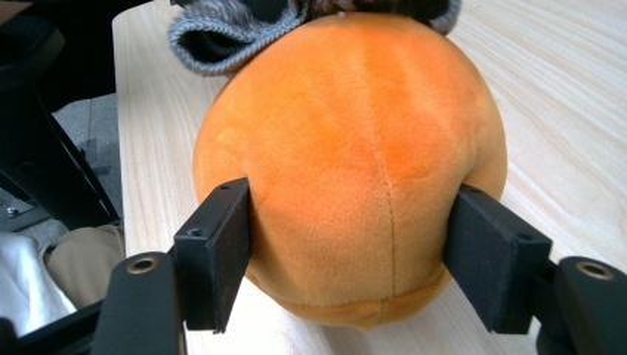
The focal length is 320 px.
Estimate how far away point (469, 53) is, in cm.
25.4
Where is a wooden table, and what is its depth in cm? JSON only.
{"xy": [562, 95], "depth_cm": 21.3}
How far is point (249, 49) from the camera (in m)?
0.119
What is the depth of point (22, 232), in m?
1.095
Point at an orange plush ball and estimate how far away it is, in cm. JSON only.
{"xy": [355, 156], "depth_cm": 7.8}
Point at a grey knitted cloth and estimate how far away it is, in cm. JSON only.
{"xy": [222, 34], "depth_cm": 12.2}
